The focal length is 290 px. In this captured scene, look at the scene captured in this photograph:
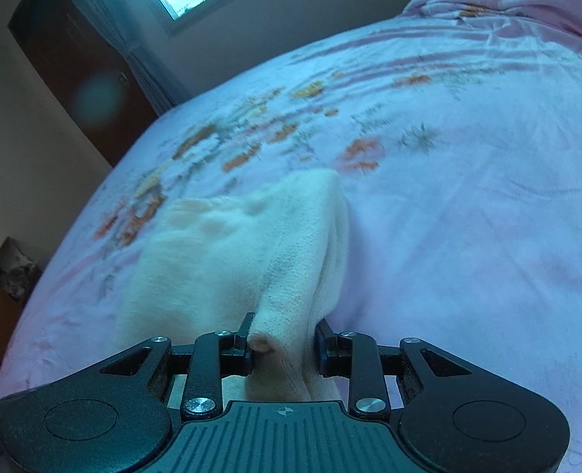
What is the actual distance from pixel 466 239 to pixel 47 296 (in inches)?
29.33

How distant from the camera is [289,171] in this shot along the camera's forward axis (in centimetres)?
30.7

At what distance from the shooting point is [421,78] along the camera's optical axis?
32.9 centimetres

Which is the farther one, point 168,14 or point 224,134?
point 168,14

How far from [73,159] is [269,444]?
289.4 centimetres

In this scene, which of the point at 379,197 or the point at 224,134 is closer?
the point at 379,197

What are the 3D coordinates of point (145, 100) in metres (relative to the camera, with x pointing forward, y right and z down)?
(1.767, -1.056, -1.010)

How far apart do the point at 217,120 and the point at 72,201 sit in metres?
2.24

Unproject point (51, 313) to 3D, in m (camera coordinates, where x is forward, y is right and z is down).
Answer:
(0.412, -0.476, 0.145)

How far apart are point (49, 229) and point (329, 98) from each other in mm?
2432

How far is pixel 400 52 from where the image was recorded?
44.4cm

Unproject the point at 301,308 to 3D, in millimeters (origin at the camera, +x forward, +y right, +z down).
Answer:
(113, 4, 28)

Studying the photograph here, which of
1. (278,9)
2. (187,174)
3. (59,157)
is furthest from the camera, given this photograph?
(59,157)

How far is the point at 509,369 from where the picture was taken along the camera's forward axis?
98 mm

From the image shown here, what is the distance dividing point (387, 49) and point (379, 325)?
56.2 cm

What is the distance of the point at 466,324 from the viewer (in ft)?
0.41

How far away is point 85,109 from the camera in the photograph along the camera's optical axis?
1.85m

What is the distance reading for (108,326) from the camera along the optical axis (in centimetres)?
28.5

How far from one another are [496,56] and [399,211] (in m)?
0.37

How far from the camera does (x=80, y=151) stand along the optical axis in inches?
81.93

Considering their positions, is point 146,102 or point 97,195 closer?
point 97,195

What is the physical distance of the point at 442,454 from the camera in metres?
0.04

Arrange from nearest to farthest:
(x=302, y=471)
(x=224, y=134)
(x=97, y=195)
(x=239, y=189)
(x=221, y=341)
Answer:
(x=302, y=471), (x=221, y=341), (x=239, y=189), (x=224, y=134), (x=97, y=195)
